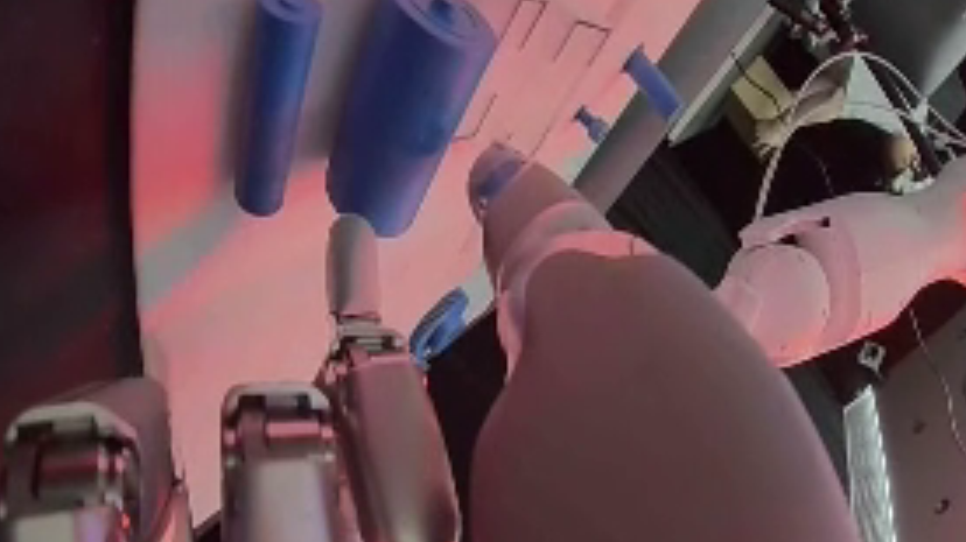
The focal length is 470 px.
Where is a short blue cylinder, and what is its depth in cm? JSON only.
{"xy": [425, 57], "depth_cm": 10.6}
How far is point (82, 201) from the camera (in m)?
0.090
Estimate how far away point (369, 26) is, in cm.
11.9
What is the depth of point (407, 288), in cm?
29.6
